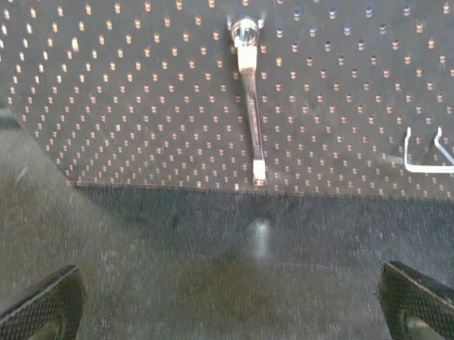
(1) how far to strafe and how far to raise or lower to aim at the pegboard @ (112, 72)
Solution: Roughly 12.3 cm left and 2.8 cm up.
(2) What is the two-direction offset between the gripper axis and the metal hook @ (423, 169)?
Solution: Move the gripper 20.0 cm right and 7.2 cm down.
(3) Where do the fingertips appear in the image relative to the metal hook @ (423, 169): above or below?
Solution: In the image, the fingertips are below the metal hook @ (423, 169).
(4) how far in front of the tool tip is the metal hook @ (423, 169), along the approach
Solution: Around 23.9 cm forward.
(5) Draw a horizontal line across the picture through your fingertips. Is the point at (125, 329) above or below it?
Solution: In the picture, the point at (125, 329) is below the fingertips.
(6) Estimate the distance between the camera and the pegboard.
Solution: Looks like 29.4 cm.
